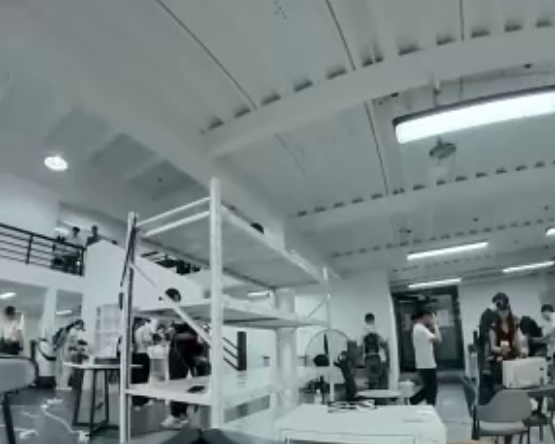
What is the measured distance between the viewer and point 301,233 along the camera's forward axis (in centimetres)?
435.7

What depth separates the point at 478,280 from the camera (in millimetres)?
5230

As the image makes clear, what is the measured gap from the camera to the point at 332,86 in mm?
1997

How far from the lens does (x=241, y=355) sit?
5437 millimetres

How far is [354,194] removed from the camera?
3588 mm

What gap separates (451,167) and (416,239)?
7.238 feet

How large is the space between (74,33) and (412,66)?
6.572ft

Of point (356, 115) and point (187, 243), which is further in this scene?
point (356, 115)

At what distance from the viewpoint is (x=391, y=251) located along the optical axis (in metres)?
5.414

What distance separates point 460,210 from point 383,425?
13.802ft

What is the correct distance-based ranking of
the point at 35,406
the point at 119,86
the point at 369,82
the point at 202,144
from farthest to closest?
the point at 35,406
the point at 202,144
the point at 369,82
the point at 119,86

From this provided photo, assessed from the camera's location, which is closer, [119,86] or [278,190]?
[119,86]

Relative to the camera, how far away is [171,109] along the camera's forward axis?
206.6 centimetres

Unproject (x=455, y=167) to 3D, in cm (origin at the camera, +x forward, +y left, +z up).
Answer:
(310.3, -189.8, 62.7)

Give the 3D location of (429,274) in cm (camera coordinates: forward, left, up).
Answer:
(541.2, -290.2, -88.3)

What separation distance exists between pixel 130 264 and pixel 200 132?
1332 mm

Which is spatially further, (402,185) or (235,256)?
(402,185)

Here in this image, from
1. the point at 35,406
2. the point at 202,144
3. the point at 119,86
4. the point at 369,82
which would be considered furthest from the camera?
the point at 35,406

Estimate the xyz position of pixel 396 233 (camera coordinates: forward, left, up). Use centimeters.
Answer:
(481.0, -193.6, -14.5)

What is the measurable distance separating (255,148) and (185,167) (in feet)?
2.146

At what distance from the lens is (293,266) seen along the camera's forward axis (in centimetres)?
224.7

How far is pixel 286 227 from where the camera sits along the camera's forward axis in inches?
149.97

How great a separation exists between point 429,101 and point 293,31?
3.973ft
